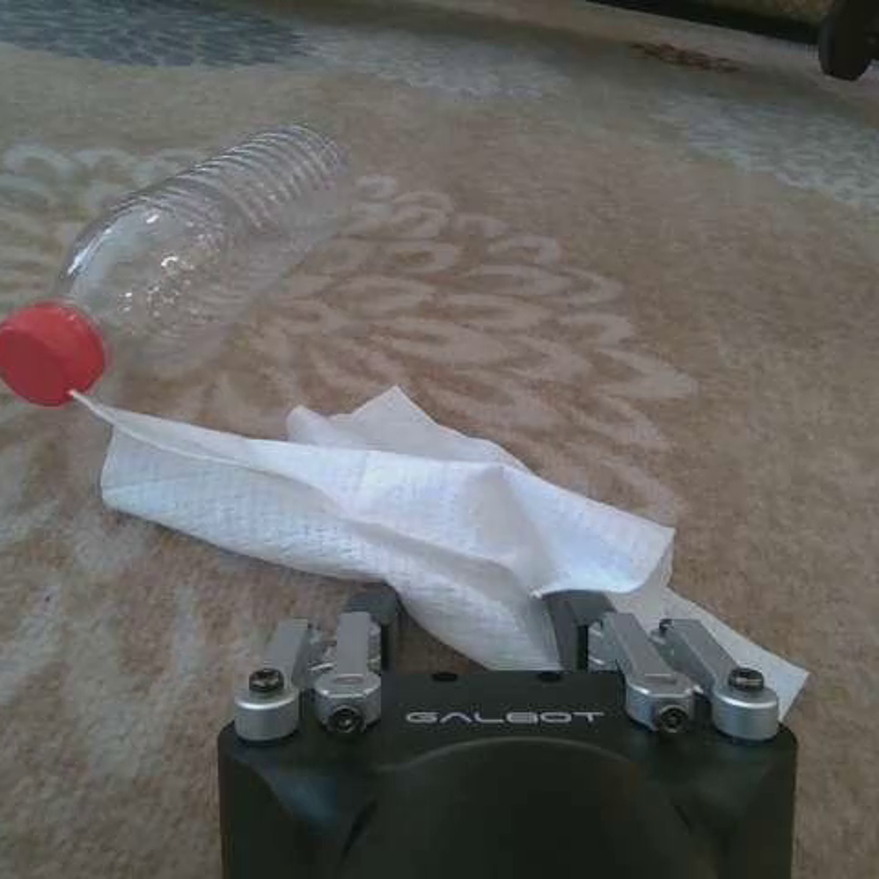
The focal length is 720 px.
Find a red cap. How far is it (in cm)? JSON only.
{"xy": [44, 348], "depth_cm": 22.7}
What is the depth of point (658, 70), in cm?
105.4
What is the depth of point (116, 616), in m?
0.199
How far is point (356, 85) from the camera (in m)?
0.702
